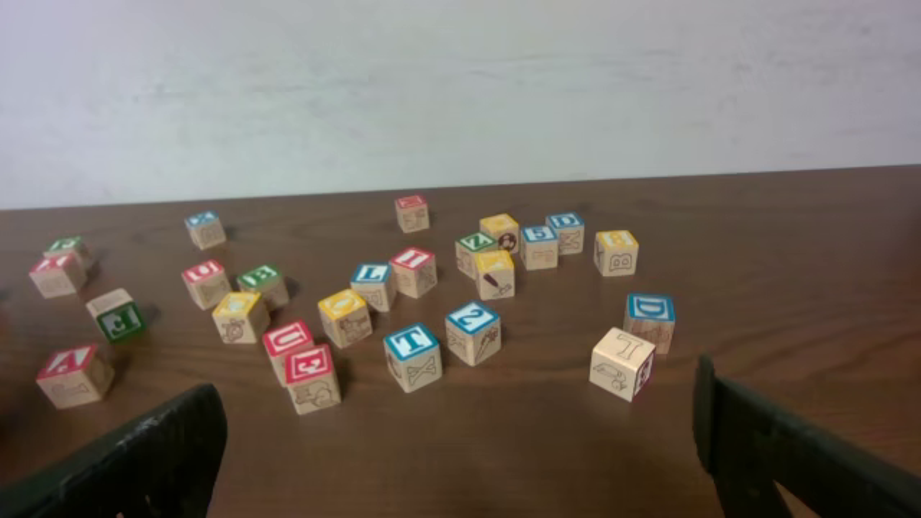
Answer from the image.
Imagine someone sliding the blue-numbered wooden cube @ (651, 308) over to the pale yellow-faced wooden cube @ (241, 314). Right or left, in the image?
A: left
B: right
A
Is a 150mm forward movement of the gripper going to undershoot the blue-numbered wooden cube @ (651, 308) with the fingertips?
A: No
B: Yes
B
